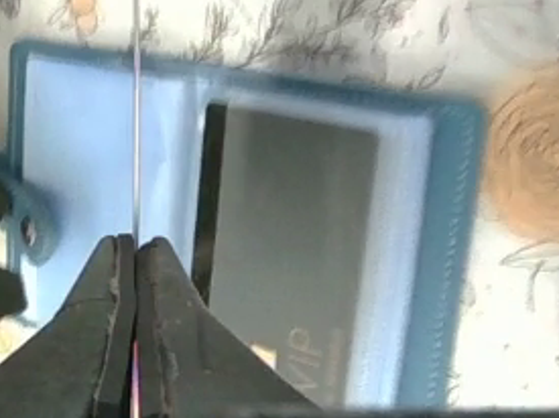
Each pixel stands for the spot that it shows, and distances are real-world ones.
Give an estimate of the distance between the spot at (149, 163) and the spot at (501, 323).
Roughly 110 millimeters in a straight line.

How far away does the spot at (149, 163) sit from the point where this was shot?
The spot at (149, 163) sits about 271 millimeters away.

The spot at (403, 191) and the spot at (47, 337): distance?
Looks like 153 millimeters.

Less than 100 millimeters between the lens and the spot at (320, 301)? (yes/no)
no

